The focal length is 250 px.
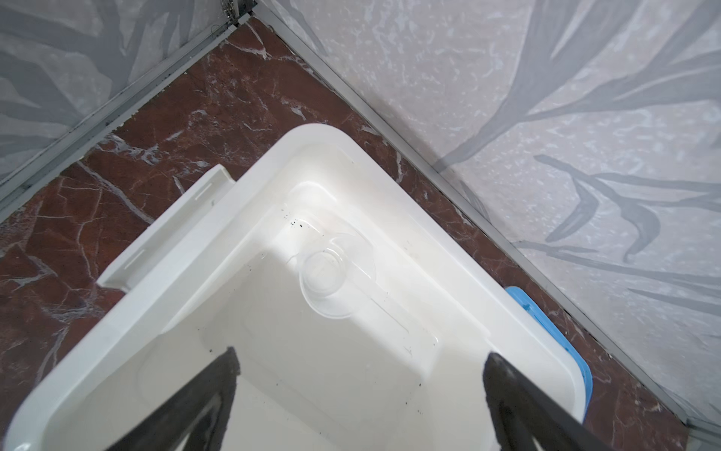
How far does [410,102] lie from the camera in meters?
0.370

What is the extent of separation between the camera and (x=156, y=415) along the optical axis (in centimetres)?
6.6

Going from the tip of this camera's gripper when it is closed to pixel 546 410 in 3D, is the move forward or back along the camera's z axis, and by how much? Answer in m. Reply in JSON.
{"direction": "back", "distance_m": 0.028}

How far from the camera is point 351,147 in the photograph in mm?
187

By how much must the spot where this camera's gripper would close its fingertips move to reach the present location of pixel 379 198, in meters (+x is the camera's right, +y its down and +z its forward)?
(0.017, -0.071, 0.112)

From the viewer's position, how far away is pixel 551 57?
0.787 ft

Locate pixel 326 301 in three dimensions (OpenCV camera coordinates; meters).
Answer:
(-0.042, 0.094, 0.329)

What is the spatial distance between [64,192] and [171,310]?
0.228 m

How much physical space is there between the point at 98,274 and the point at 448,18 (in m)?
0.442

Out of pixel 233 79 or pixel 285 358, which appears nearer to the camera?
pixel 285 358

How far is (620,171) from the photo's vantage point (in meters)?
0.281

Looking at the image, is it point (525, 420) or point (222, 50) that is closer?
point (525, 420)

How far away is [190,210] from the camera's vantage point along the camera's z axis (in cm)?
16.9

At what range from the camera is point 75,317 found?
0.825 feet

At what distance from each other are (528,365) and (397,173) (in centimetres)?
27.4

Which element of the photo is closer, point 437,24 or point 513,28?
point 513,28

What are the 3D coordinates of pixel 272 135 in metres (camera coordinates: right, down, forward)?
(-0.118, -0.113, 0.342)

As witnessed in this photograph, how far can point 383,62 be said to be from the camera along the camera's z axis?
34.7 centimetres

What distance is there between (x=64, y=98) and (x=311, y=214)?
302 mm

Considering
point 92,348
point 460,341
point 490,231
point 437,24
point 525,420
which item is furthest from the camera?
point 490,231

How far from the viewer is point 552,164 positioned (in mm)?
319

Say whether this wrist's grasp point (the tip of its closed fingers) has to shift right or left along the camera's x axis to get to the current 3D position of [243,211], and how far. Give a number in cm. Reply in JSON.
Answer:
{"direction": "left", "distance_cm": 7.3}

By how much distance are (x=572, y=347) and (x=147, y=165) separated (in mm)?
682

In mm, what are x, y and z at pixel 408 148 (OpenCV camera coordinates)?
(81, -118, 418)

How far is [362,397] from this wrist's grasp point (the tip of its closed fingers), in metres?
0.279

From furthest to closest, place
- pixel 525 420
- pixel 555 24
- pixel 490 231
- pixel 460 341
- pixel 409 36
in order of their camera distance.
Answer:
pixel 490 231, pixel 460 341, pixel 409 36, pixel 555 24, pixel 525 420

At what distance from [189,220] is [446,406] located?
1.046 ft
